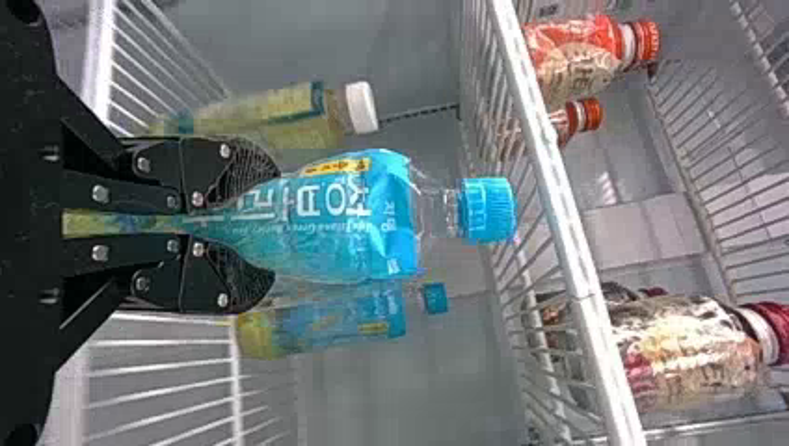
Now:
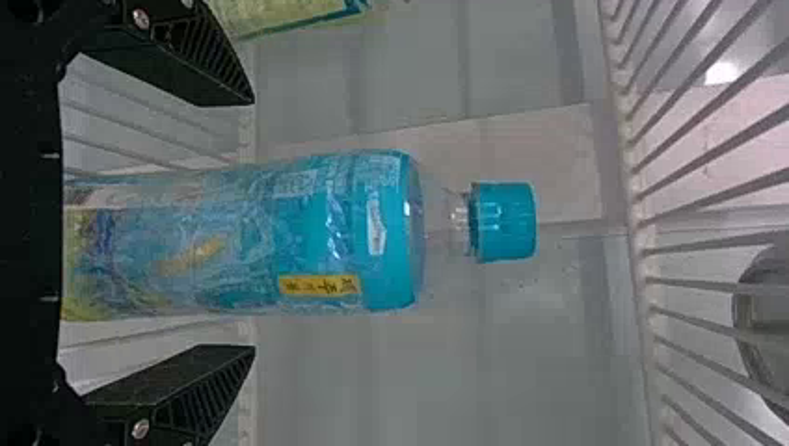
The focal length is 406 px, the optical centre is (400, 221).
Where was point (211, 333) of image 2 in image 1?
[278, 378]
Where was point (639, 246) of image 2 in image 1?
[501, 302]
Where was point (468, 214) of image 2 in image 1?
[422, 296]
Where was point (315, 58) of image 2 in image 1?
hidden
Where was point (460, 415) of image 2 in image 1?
[426, 408]
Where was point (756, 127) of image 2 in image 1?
[509, 260]
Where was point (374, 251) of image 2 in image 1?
[392, 313]
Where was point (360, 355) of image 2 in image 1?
[365, 383]
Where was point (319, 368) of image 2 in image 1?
[340, 395]
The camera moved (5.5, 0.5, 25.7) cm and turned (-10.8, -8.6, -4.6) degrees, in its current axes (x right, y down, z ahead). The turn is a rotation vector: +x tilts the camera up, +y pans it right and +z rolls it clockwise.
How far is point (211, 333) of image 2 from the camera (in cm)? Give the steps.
Same point in image 1: (278, 378)
Lens distortion: small
Without the rotation = (278, 378) rotated by (10.8, 8.6, 4.6) degrees = (338, 284)
Shift in x = 338 - 211 = 127 px
Pixels from centre = 338 - 400 = -62 px
Depth = (focal length * move right - pixels from centre * move ahead) / shift = (406 * 5.5 - (-62) * 25.7) / 127 = (2233 - (-1593.4)) / 127 = 3826.4 / 127 = 30.1 cm
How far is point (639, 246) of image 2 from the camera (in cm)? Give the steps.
Same point in image 1: (501, 302)
Lens distortion: small
Without the rotation = (501, 302) rotated by (10.8, 8.6, 4.6) degrees = (562, 237)
Shift in x = 562 - 639 = -77 px
Pixels from centre = 562 - 400 = 162 px
Depth = (focal length * move right - pixels from centre * move ahead) / shift = (406 * 5.5 - 162 * 25.7) / (-77) = (2233 - 4163.4) / (-77) = -1930.4 / (-77) = 25.1 cm
